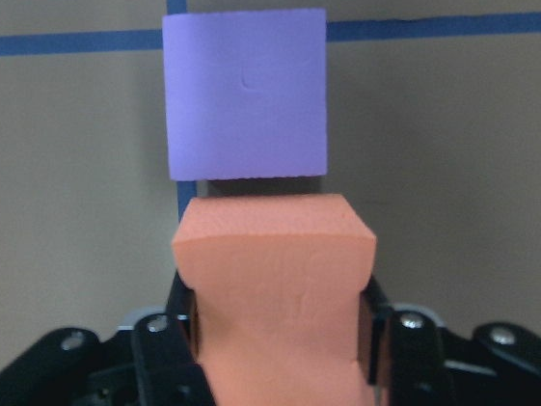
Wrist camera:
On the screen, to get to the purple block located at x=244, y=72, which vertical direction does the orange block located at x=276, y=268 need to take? up
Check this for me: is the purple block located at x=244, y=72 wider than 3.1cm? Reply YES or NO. YES
